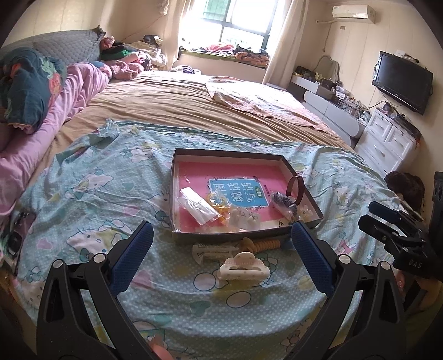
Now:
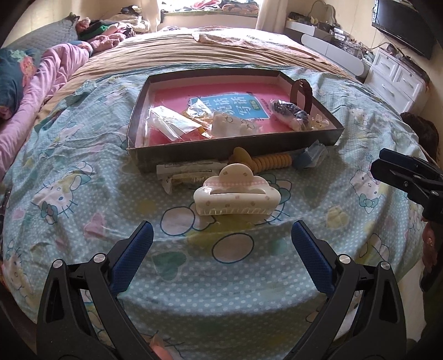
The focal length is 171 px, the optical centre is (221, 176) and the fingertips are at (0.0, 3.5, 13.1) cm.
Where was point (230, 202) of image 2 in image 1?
[240, 274]
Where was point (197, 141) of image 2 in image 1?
[221, 233]
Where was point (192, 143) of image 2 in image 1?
[217, 234]
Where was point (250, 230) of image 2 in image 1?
[249, 290]
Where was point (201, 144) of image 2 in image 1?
[223, 235]
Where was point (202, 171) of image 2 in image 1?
[222, 252]
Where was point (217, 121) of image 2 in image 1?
[233, 215]
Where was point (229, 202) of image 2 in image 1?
[240, 274]
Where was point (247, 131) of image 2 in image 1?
[253, 222]
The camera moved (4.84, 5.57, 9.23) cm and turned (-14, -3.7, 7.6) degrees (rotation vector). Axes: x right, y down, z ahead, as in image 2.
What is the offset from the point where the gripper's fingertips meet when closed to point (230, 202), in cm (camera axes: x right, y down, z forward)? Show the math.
Match in image 1: (240, 274)
Lens distortion: too large to triangulate
Depth by eye: about 14.0 cm
Right of the camera = (x - centre x) * depth / focal length = (230 - 221) * 14.0 / 171 = 0.7 cm
Down from the camera = (y - centre y) * depth / focal length = (202 - 176) * 14.0 / 171 = 2.1 cm
From the fingertips = (right, down, depth) - fingertips = (0.7, 2.1, 14.0) - (0.0, 3.5, 13.1) = (0.7, -1.4, 0.9) cm
Between the fingers? maybe
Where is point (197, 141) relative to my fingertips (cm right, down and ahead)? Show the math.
Match in image 1: (221, 233)
Lens distortion: too large to triangulate
Depth by eye: about 16.4 cm
Right of the camera = (x - centre x) * depth / focal length = (197 - 221) * 16.4 / 171 = -2.3 cm
Down from the camera = (y - centre y) * depth / focal length = (141 - 176) * 16.4 / 171 = -3.4 cm
From the fingertips = (right, down, depth) - fingertips = (-2.3, -3.4, 16.4) - (0.0, 3.5, 13.1) = (-2.3, -6.9, 3.3) cm
Between the fingers? no
